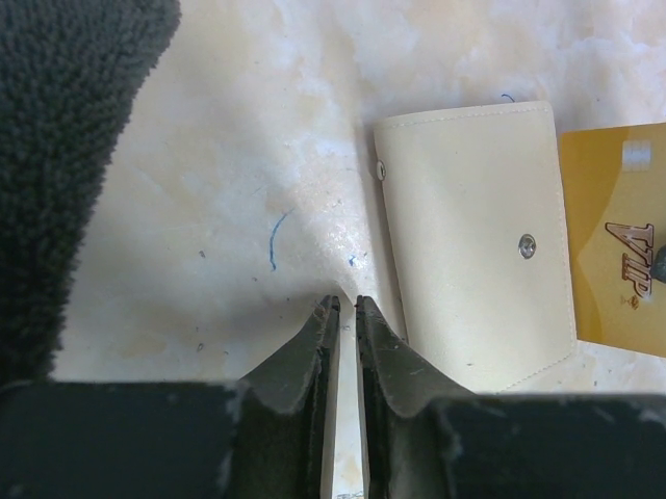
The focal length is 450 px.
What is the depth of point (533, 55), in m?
0.179
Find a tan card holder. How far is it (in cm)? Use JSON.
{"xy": [472, 186], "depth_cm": 15.5}
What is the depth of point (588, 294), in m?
0.179
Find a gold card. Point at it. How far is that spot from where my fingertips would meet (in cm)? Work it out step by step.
Where the fingertips would meet: at (346, 307), depth ≈ 14.9 cm
Gold card: at (649, 174), depth ≈ 15.4 cm
Ahead = object depth - fingertip depth = 15.4 - 14.9 = 0.5 cm
Right of the fingertips ≈ 10.5 cm
Down from the fingertips ≈ -4.5 cm
Distance = √(ahead² + right² + down²) = √(0.5² + 10.5² + (-4.5)²) = 11.4 cm
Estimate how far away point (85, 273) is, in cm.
12.7
